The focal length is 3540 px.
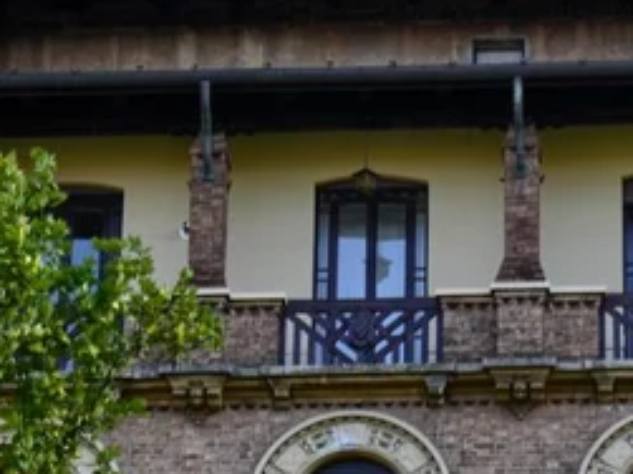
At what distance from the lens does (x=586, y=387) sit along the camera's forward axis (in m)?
36.5

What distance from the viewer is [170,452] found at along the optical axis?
121 ft

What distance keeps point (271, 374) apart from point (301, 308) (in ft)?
3.55

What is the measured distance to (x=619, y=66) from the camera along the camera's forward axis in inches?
1472

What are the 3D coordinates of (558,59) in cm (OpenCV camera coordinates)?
(265, -195, 3876)

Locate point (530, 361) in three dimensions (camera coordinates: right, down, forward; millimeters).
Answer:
(2200, 1282, 36344)

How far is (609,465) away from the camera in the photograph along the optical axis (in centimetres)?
3637

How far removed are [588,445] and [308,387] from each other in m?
2.97

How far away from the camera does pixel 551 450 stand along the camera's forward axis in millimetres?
36460

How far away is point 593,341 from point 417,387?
6.28 feet

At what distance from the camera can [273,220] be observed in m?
38.4

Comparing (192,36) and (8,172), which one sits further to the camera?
(192,36)

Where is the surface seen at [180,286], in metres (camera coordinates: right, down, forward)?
(-1.14, 0.41, 29.68)

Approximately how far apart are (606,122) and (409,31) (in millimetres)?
2552

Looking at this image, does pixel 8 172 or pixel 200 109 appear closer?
pixel 8 172

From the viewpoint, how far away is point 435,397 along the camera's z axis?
36.7m

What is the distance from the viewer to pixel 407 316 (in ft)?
123

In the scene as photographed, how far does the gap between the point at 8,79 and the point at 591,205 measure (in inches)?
251

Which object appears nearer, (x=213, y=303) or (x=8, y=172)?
(x=8, y=172)

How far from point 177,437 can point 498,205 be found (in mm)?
4345

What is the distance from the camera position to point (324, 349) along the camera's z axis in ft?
122
